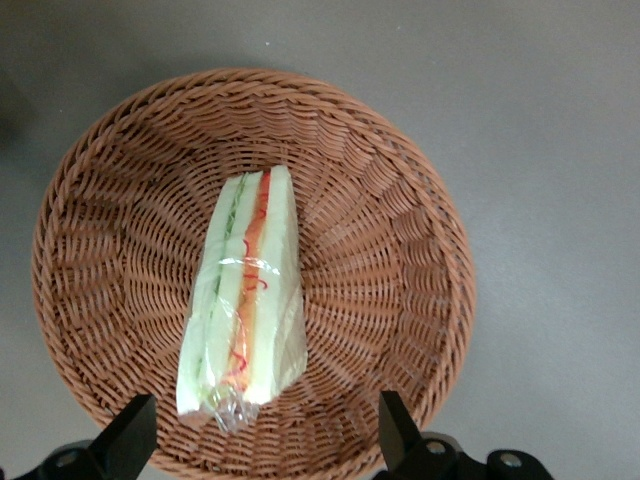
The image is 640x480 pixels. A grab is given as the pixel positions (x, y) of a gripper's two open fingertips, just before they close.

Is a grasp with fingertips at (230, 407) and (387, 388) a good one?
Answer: No

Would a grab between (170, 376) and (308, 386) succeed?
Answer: Yes

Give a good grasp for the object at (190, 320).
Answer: [[156, 368], [315, 331]]

